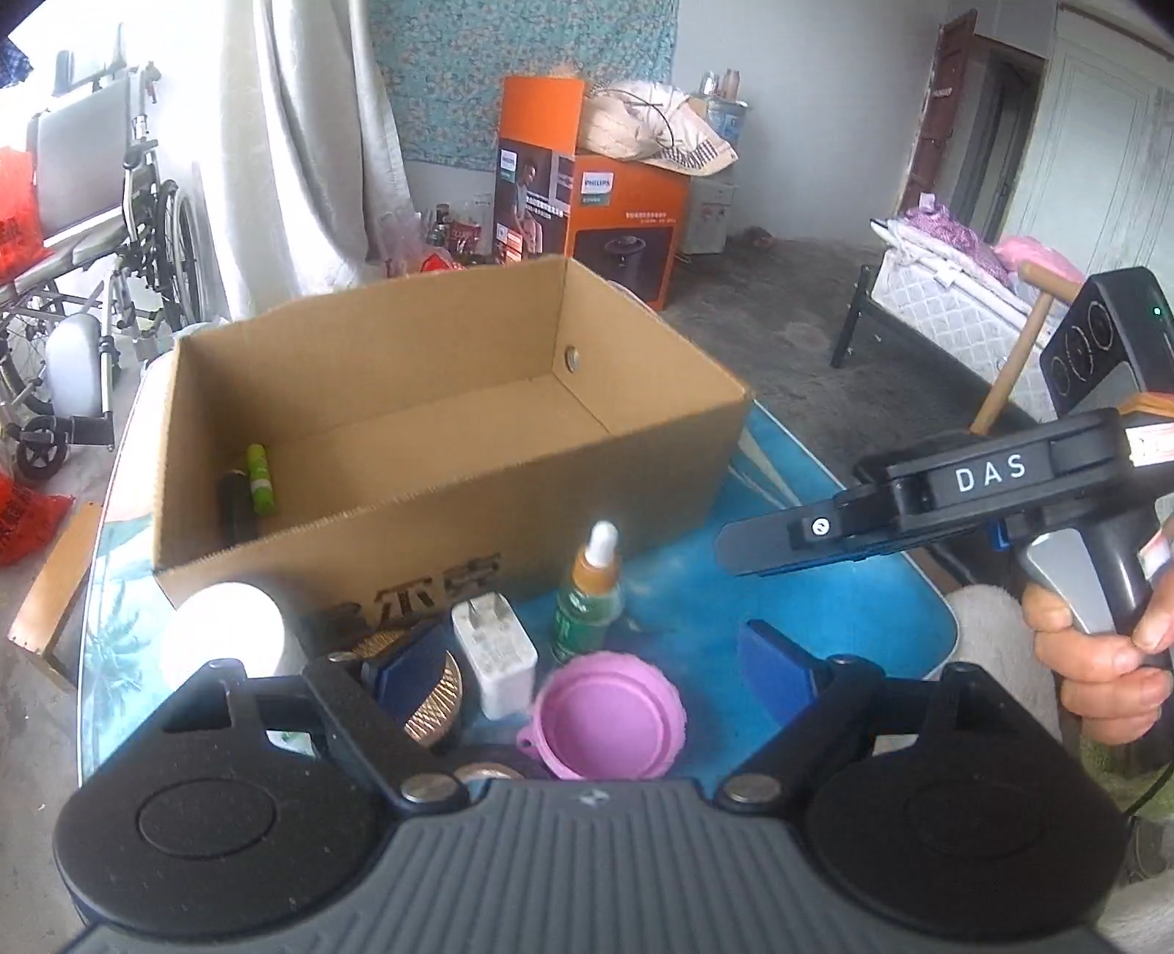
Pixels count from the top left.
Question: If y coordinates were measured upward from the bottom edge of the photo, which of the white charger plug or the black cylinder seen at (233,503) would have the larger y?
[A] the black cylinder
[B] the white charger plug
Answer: [A]

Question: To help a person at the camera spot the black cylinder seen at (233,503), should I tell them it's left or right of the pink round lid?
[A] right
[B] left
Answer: [B]

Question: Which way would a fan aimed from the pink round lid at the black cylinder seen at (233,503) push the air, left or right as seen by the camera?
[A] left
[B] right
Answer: [A]

